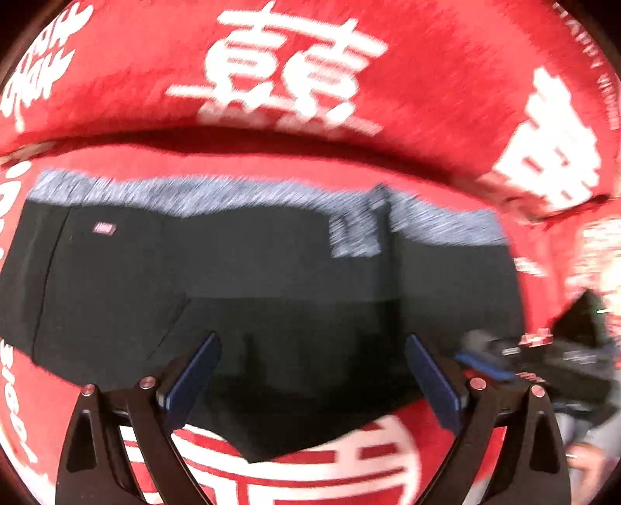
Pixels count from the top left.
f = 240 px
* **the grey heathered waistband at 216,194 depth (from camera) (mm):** 194
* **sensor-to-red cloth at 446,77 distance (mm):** 165
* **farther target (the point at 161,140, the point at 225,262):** point at 161,140
